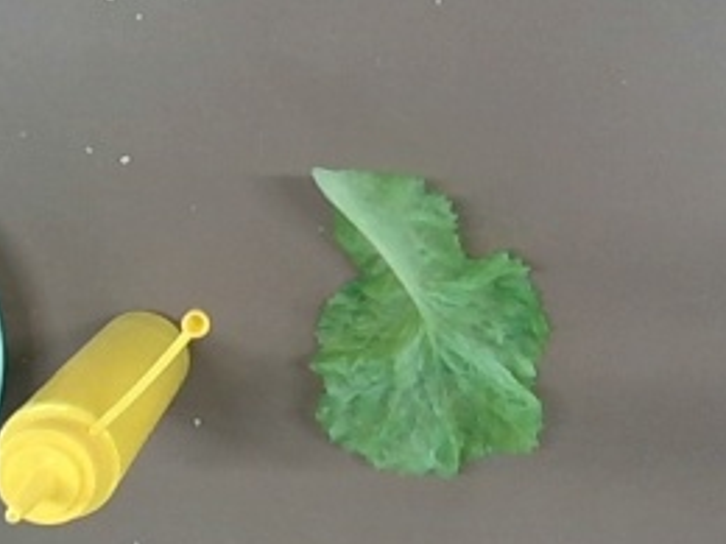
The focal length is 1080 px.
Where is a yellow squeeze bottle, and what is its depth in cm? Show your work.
Location: (65, 450)
Edge pixels: (51, 382), (143, 440)
Apparent size = sqrt((143 - 51)**2 + (440 - 382)**2) = 109 px
Physical size ~ 4.3 cm
Depth = focal length * physical size / apparent size = 1080 * 4.3 / 109 = 42.6 cm
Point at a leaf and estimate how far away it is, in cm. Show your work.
Location: (431, 344)
Edge pixels: (430, 191), (430, 472)
Apparent size = 472 - 191 = 281 px
Physical size ~ 14.1 cm
Depth = focal length * physical size / apparent size = 1080 * 14.1 / 281 = 54.2 cm
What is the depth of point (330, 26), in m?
0.51
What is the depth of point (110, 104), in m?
0.52
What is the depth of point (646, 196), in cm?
52.5
